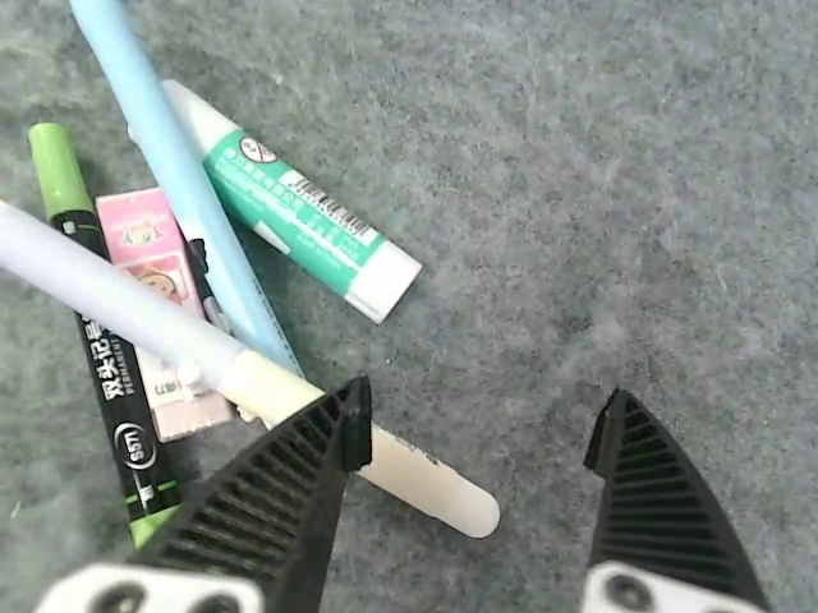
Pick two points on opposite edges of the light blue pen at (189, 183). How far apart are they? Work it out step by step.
True size: about 1.1 cm
Edge pixels: (166, 196), (207, 175)
Size in the image = sqrt((207 - 166)^2 + (196 - 175)^2) = 46 px
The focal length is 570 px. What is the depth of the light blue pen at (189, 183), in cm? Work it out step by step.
Depth = focal length * true size / size in the image = 570 * 1.1 / 46 = 13.6 cm
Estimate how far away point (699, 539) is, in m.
0.088
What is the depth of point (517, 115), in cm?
18.6
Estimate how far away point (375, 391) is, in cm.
15.4
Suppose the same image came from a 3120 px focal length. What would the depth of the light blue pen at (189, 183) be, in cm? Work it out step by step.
Depth = focal length * true size / size in the image = 3120 * 1.1 / 46 = 74.6 cm
